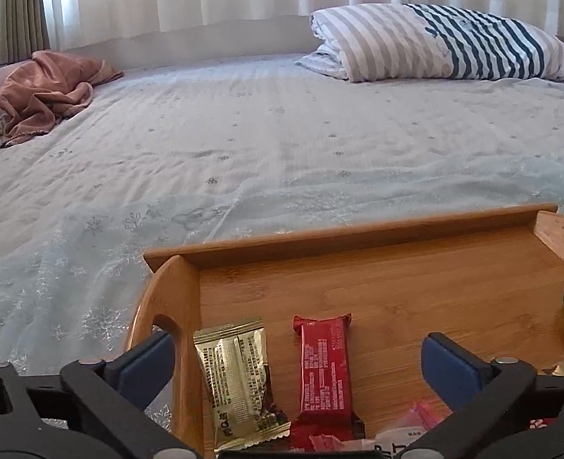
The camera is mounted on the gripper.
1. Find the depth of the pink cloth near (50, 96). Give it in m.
about 0.858 meters
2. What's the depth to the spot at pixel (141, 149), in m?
about 0.622 meters
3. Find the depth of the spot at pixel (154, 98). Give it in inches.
about 37.3 inches
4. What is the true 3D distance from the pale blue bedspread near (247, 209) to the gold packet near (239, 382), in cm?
about 22.1 centimeters
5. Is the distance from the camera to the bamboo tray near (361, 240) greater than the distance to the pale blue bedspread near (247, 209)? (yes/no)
no
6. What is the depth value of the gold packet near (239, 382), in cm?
about 20.9 centimeters
